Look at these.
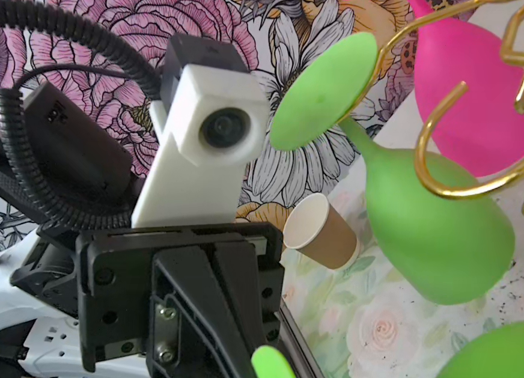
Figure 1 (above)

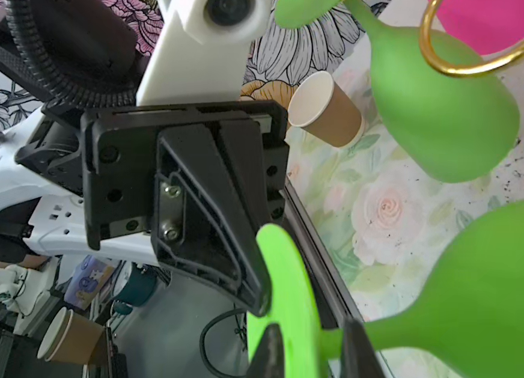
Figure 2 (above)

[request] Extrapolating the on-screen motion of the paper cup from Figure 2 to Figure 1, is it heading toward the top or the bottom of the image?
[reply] the bottom
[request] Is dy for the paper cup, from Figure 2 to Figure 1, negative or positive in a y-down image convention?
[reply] positive
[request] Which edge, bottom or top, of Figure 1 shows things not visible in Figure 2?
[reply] top
